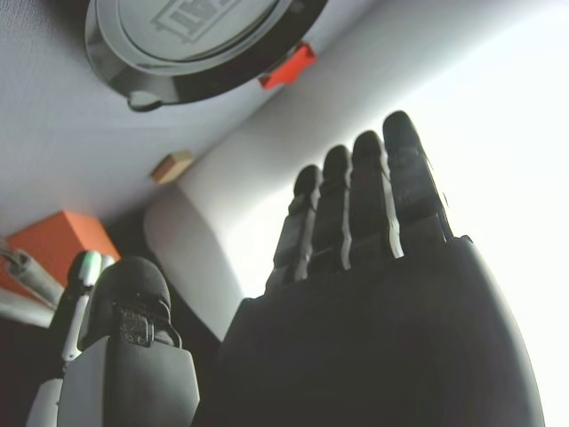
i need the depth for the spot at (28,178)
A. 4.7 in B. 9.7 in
B
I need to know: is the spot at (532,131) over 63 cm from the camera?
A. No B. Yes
A
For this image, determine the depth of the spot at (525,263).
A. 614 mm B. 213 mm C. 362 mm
C
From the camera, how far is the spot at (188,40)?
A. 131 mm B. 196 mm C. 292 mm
B
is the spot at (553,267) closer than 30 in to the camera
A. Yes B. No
A
